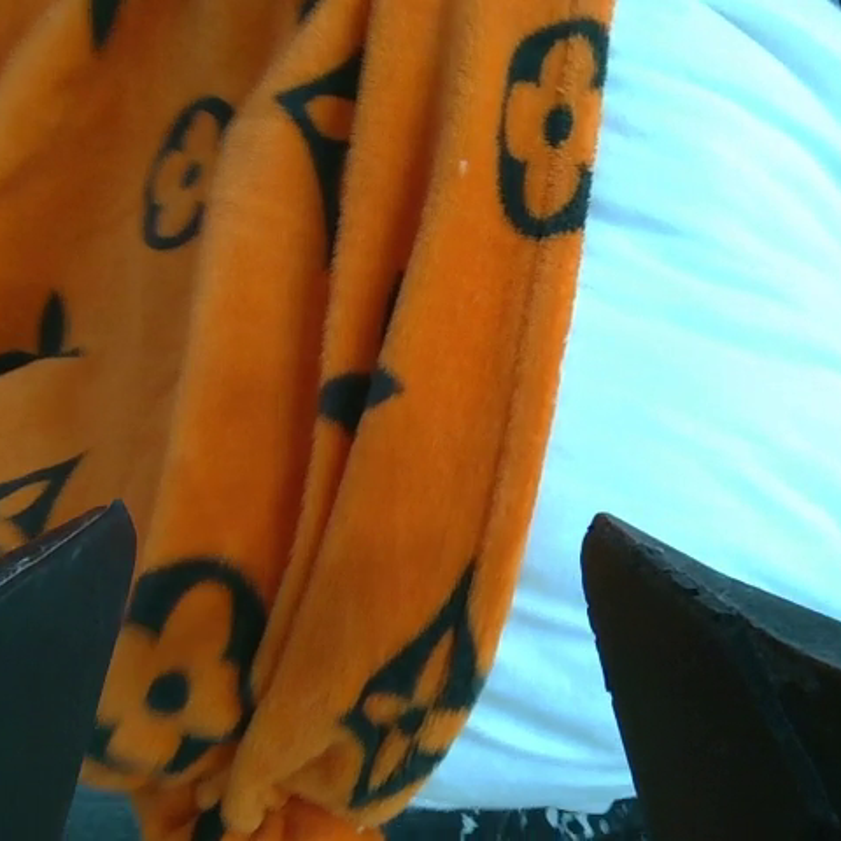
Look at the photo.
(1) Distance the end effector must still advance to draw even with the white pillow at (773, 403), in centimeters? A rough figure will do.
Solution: 6 cm
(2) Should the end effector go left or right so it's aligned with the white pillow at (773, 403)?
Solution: Right
